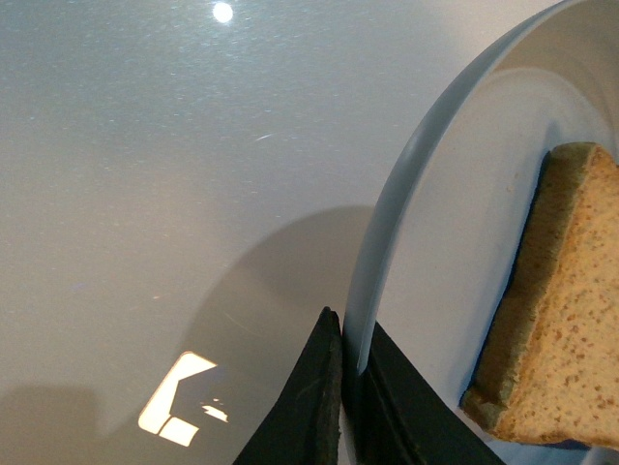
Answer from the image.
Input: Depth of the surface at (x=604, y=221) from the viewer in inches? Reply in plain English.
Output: Looks like 5.7 in.
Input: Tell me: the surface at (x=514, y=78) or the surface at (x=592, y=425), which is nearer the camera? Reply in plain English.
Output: The surface at (x=514, y=78).
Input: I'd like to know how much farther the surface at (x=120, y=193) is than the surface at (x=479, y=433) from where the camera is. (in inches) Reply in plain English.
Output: I'd say 1.6 in.
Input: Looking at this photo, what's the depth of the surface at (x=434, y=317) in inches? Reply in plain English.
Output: I'd say 5.1 in.
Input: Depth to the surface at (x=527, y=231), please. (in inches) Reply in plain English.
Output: About 5.8 in from the camera.
